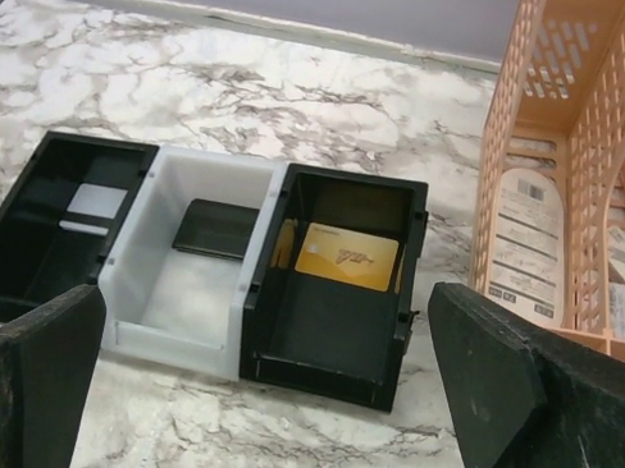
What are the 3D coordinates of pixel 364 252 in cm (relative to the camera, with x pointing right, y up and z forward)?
(4.7, -1.7, 51.3)

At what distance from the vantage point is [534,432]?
0.091 meters

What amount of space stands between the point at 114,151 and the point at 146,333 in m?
0.185

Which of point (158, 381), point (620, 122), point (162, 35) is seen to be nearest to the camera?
point (620, 122)

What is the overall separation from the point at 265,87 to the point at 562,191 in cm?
33.9

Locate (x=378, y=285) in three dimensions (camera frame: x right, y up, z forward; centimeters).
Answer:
(5.8, -4.6, 49.7)

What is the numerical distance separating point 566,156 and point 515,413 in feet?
1.695

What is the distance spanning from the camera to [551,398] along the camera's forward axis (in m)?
0.086

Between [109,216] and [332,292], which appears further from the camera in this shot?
[109,216]

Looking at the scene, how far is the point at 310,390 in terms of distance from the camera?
43.0cm

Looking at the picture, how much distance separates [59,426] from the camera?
0.387ft

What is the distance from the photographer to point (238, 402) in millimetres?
453

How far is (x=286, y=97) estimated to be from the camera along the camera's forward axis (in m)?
0.633

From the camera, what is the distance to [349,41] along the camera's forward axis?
2.221 feet

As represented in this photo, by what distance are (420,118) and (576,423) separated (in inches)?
21.71

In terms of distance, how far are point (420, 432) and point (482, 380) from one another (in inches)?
13.57

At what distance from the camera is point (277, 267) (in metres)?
0.460

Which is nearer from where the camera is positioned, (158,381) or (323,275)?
(158,381)

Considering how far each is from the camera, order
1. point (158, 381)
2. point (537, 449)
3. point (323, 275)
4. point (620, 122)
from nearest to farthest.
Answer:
point (537, 449)
point (620, 122)
point (158, 381)
point (323, 275)

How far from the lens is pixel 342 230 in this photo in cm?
52.4

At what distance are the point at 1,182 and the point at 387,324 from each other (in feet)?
1.450

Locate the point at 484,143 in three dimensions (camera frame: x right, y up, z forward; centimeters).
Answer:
(17.3, 9.1, 56.3)

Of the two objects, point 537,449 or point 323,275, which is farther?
point 323,275
